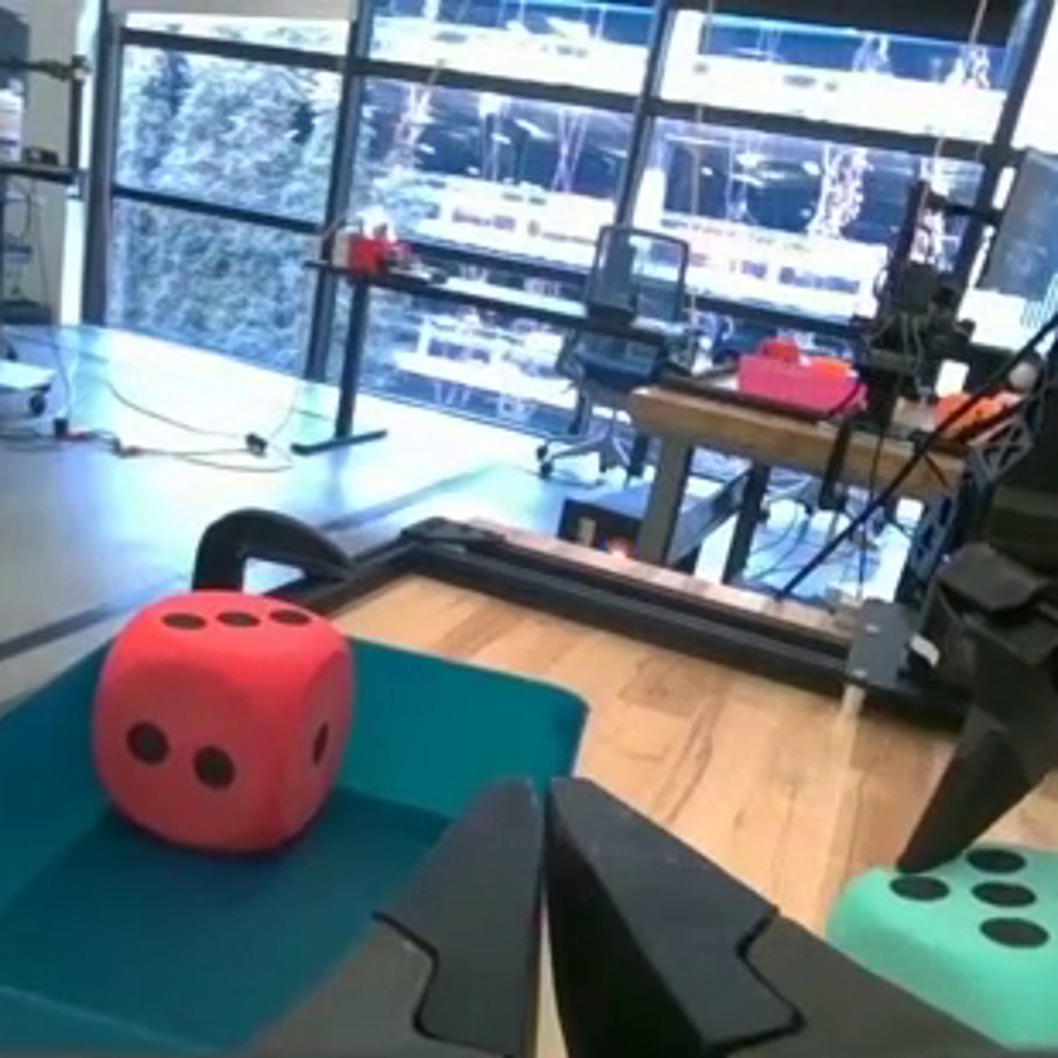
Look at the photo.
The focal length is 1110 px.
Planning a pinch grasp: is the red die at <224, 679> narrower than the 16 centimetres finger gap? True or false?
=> True
